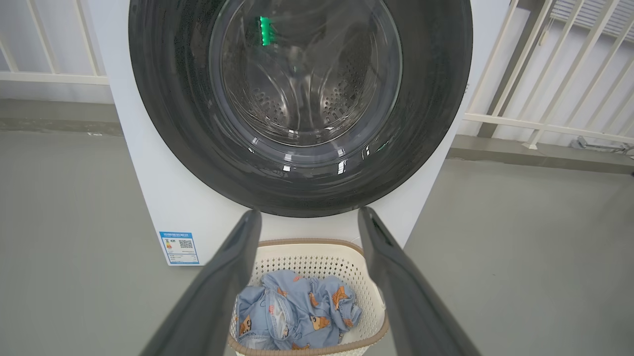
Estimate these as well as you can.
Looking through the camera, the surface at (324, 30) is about 36.9 centimeters away.
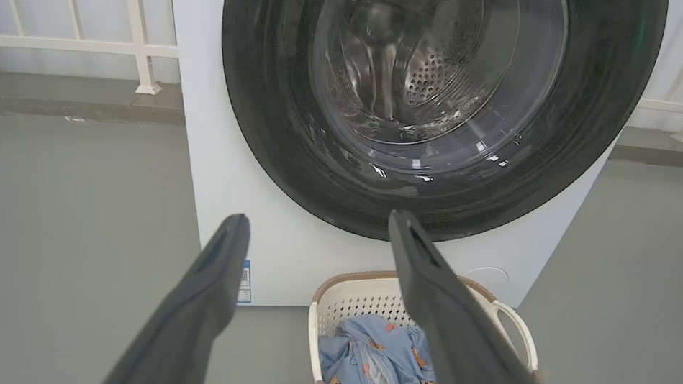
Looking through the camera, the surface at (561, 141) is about 44.0 centimeters away.
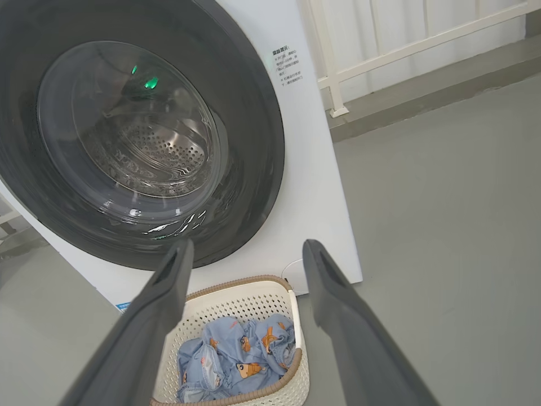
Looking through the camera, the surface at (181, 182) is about 49.1 centimeters away.
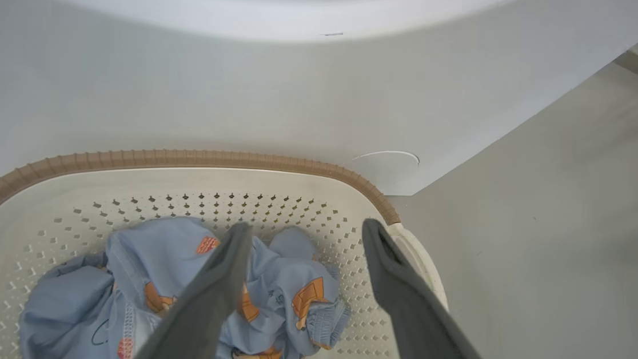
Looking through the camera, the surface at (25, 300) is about 17.4 centimeters away.
